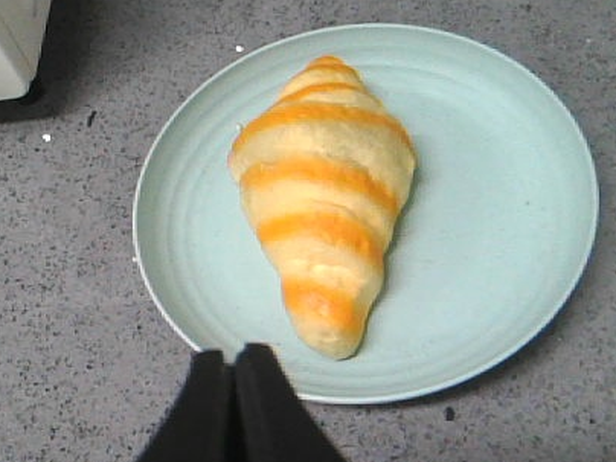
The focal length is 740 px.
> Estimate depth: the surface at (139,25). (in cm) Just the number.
46
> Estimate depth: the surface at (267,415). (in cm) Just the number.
9
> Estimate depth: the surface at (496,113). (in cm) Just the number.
37
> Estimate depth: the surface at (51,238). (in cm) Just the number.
37
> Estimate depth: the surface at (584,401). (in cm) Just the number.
30
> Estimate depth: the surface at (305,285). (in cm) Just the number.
31
